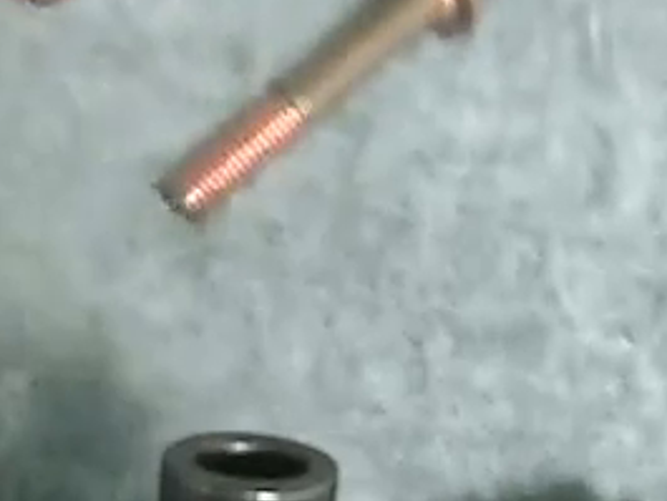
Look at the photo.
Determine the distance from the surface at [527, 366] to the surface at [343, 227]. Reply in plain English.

It comes to 4.1 cm.

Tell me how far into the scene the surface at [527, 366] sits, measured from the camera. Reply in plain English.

19.6 cm or so.

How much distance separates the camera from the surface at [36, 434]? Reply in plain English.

About 18.1 cm.

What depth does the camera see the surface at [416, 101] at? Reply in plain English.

I'd say 21.9 cm.

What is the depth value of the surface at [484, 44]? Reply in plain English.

About 22.7 cm from the camera.

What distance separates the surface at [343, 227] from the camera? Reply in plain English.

It's about 20.5 cm away.

